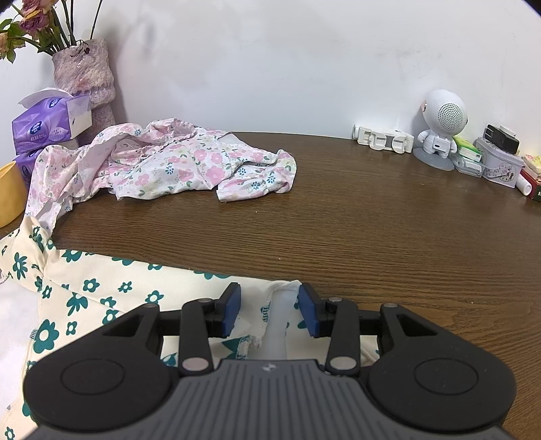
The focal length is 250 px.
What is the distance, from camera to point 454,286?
0.170 m

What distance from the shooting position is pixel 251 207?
25.4cm

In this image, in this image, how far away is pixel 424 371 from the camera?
0.046 m

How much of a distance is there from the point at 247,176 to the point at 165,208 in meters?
0.099

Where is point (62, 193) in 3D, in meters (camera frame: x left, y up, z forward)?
(0.267, 0.046, 0.241)

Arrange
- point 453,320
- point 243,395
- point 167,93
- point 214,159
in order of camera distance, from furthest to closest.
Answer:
point 167,93 > point 214,159 > point 453,320 > point 243,395

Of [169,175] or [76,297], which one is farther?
[169,175]

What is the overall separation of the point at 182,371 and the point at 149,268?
0.150 meters

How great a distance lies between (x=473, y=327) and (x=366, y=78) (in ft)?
1.322

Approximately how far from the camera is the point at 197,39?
13.89 inches

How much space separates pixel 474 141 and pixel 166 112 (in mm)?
642

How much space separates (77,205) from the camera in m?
0.265

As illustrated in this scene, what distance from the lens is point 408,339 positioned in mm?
61

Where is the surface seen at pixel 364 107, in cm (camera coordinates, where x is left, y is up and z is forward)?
(-16.8, 21.6, 39.2)

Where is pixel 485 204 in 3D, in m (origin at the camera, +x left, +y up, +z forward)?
(-0.316, 0.035, 0.269)

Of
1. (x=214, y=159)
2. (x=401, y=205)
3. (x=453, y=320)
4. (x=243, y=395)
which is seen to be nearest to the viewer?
(x=243, y=395)

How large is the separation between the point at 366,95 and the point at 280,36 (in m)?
0.182

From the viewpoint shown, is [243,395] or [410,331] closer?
[243,395]

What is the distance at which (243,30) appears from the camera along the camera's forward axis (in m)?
0.337

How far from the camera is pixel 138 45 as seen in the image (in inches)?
14.16

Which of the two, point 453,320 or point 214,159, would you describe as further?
point 214,159

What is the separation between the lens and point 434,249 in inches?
8.06

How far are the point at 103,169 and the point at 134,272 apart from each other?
0.192 metres
